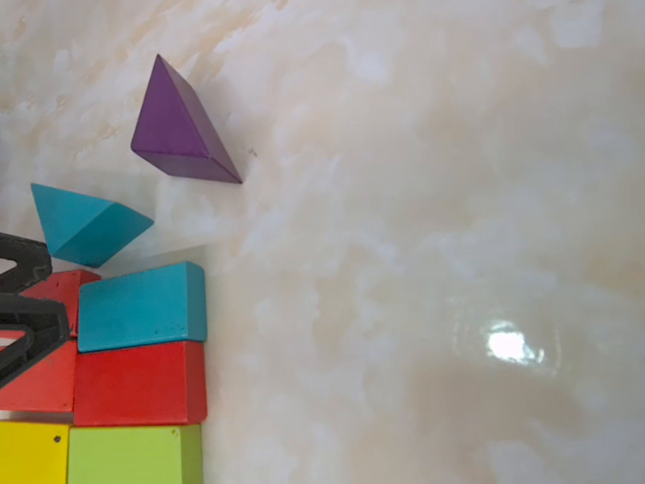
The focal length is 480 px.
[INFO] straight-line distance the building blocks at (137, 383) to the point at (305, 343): 3 inches
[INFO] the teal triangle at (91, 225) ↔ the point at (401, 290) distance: 5 inches
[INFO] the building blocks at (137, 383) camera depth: 7 inches
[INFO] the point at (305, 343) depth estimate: 7 inches
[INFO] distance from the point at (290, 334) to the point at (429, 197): 3 inches
